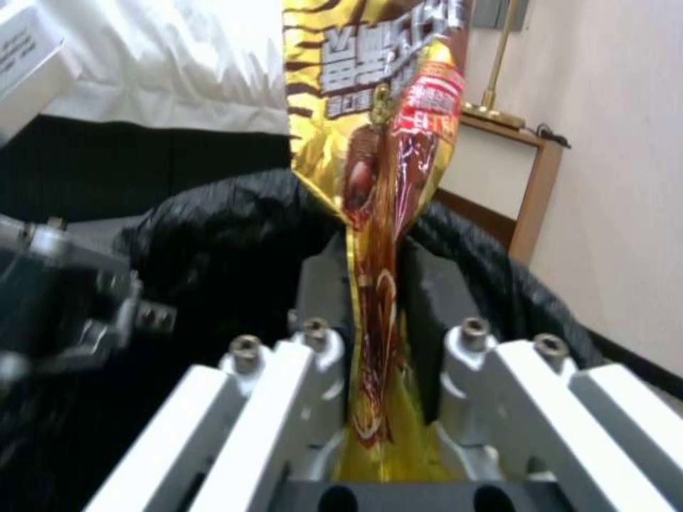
- pixel <117, 34> camera depth: 0.48 m
- pixel <337, 73> → pixel <512, 240> length: 0.93 m
- far object the packet near <377, 107> vs pixel <188, 161>: pixel <188, 161>
- pixel <337, 73> depth estimate: 0.12 m
